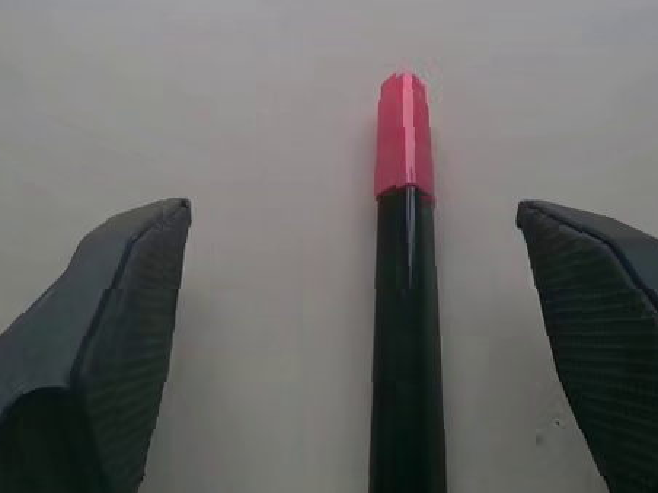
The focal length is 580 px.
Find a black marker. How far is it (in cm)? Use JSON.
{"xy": [403, 378], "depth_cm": 9.1}
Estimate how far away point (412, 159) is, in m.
0.115
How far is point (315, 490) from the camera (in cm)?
8.9
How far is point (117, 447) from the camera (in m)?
0.065
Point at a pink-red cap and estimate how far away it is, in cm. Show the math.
Location: (401, 137)
Edges: (377, 135), (430, 135)
Apparent size = 430 - 377 = 53 px
True size ~ 1.1 cm
Depth = focal length * true size / apparent size = 580 * 1.1 / 53 = 12.0 cm
